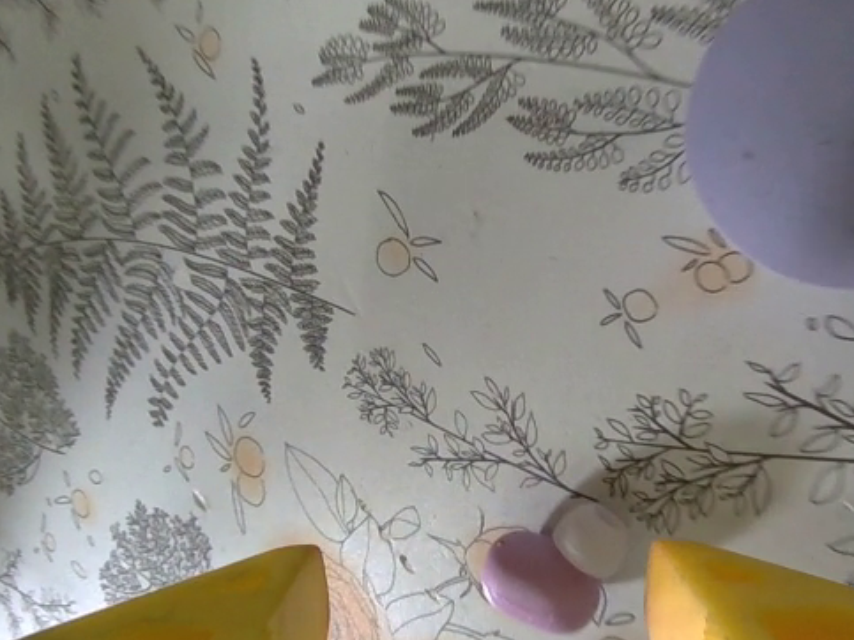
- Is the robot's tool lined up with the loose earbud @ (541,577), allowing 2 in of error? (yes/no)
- yes
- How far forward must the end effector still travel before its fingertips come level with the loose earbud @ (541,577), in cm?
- 1.7 cm
